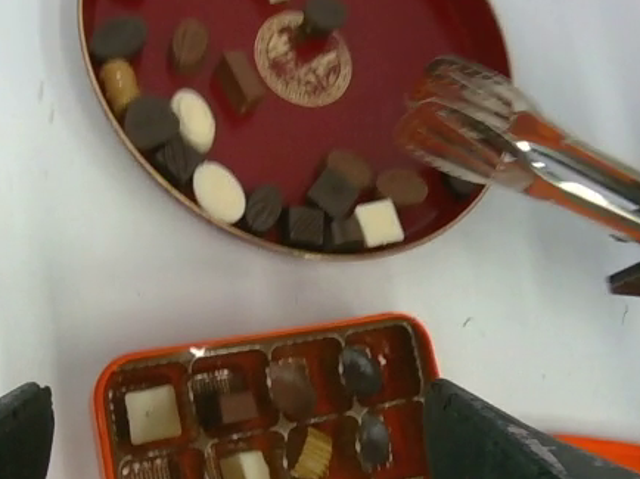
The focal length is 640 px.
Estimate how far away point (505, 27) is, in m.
0.50
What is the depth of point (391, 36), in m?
0.46
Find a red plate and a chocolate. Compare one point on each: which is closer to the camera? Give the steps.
Red plate: at (419, 9), depth ≈ 47.3 cm
Chocolate: at (118, 37), depth ≈ 38.2 cm
Comparison: 38.2 < 47.3
Closer to the camera: chocolate
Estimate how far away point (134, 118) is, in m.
0.37
